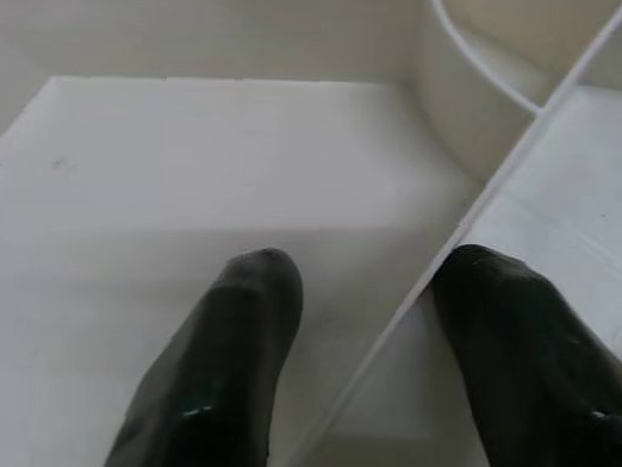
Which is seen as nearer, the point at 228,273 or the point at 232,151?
the point at 228,273

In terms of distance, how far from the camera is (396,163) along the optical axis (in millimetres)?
116

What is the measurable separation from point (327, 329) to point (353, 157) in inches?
1.75

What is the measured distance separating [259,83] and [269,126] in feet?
0.054

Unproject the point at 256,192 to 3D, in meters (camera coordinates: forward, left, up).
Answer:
(0.123, 0.014, 0.010)

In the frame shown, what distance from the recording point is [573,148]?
0.358ft

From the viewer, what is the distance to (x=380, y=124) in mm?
123

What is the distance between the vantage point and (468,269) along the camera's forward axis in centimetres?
8.2

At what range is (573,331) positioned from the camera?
6.2 cm

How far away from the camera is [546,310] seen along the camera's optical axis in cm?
6.5

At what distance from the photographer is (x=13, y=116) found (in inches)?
6.46

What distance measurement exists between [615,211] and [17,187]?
164mm

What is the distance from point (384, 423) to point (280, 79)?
0.319 ft

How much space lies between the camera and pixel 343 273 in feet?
0.355

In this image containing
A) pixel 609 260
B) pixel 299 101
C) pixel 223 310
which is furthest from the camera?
pixel 299 101

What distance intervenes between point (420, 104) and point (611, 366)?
0.261 feet

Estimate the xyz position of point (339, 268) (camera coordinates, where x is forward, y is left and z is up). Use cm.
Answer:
(10.9, -0.6, -0.8)

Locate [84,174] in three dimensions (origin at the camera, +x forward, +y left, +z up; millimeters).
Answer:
(140, 65, 17)

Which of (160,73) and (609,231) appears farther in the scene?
(160,73)

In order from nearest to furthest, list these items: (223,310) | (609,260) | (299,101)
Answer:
(223,310) < (609,260) < (299,101)

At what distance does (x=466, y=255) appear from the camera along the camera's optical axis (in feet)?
0.283

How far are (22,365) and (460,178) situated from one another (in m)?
0.113
